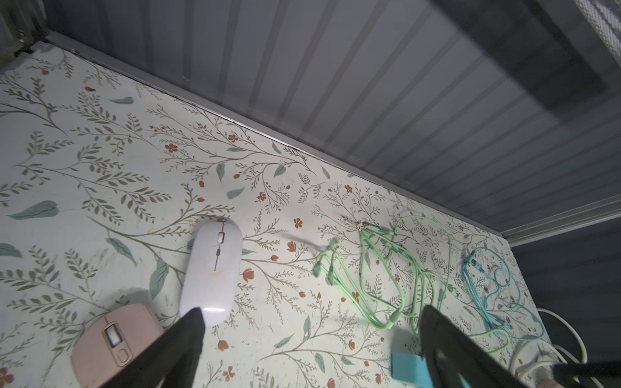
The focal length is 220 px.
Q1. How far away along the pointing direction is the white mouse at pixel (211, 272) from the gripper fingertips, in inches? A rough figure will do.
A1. About 5 inches.

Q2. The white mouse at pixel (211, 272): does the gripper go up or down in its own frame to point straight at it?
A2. Down.

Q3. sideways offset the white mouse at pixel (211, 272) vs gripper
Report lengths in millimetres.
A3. Left 112 millimetres.

